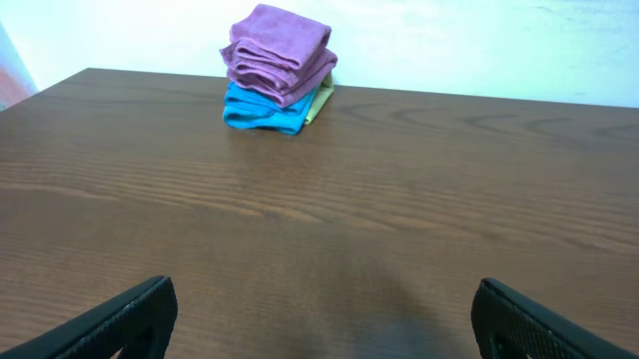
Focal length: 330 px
Tell me whether the cloth located at 252,113 is left or right of the end effector.
1: left 2: right
-> 1
Guess how far the cloth located at 252,113 is from the lens.
1: 727mm 2: 176mm 3: 282mm 4: 453mm
-> 4
